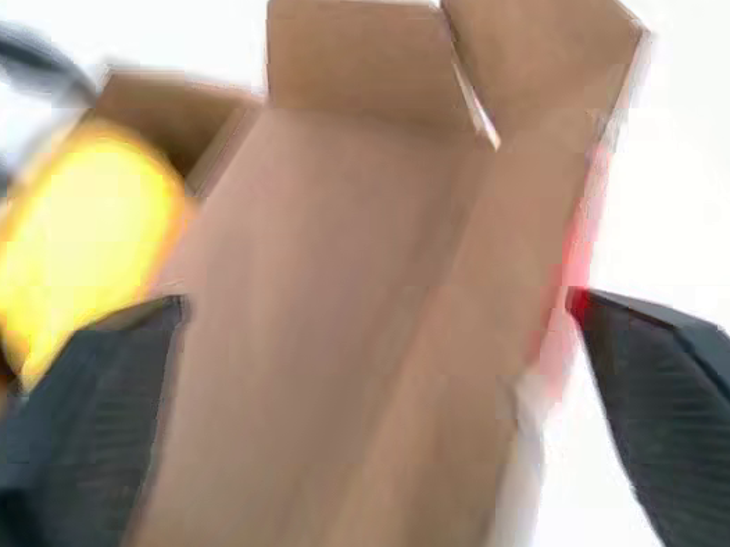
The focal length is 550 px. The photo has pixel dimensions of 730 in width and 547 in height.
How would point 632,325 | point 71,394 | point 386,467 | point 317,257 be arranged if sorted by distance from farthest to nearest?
point 317,257
point 386,467
point 632,325
point 71,394

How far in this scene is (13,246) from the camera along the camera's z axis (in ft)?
0.659

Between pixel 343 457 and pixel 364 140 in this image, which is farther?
pixel 364 140

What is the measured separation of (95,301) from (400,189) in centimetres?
11.4

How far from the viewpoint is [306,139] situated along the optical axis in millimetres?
198

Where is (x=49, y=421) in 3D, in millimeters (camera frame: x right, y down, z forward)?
(-34, 16, 59)

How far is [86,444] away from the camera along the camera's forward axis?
6.1 centimetres

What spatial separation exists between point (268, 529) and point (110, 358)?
0.221ft

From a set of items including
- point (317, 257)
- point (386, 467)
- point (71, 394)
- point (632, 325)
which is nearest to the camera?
point (71, 394)

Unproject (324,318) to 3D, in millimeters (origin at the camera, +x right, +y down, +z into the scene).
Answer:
(-12, 13, 162)

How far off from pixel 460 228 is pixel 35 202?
16.1cm

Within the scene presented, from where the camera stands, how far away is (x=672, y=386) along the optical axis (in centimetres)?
7.3

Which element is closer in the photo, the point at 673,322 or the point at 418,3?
the point at 673,322

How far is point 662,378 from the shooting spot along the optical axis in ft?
0.248

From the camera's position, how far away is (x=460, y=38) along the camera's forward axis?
0.162 metres

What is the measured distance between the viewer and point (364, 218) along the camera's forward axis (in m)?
0.182

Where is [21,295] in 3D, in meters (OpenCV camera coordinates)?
(-0.125, 0.008, 0.195)

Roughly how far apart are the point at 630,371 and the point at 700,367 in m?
0.017

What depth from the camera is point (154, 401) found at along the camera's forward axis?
83 mm

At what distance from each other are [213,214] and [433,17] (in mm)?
94

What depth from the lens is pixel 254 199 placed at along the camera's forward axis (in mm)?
189

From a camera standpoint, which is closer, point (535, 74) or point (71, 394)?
point (71, 394)

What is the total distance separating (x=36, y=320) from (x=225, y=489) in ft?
0.371
